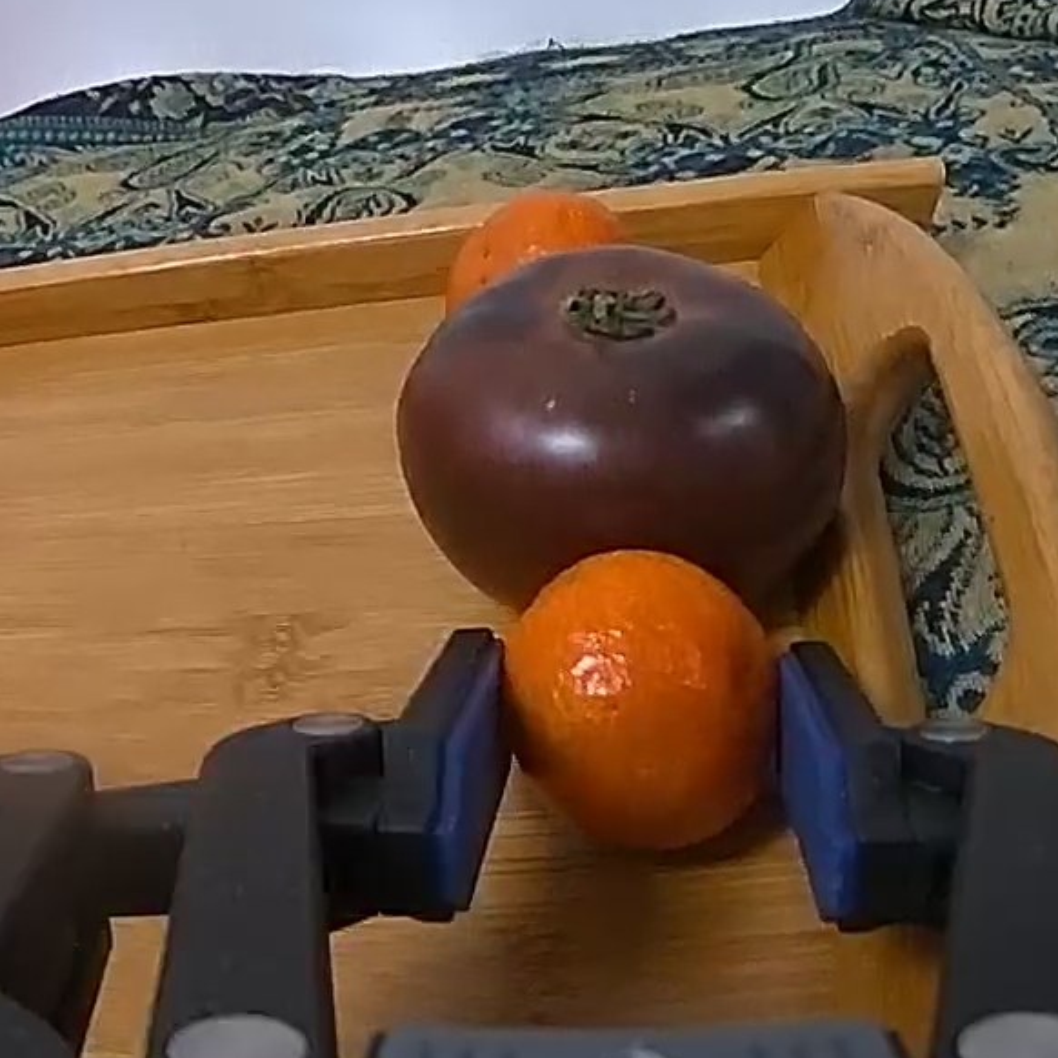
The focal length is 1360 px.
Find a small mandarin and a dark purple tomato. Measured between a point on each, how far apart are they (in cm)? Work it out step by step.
Small mandarin: pixel (644, 695), depth ≈ 12.9 cm
Dark purple tomato: pixel (629, 449), depth ≈ 17.8 cm
Difference in the image plane ≈ 2.0 cm
Depth difference = 17.8 − 12.9 = 4.9 cm
Total distance = √(difference in the image plane² + depth difference²) = √(2.0² + 4.9²) = 5.3 cm
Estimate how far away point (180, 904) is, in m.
0.071
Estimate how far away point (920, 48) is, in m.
0.487
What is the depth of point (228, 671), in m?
0.201
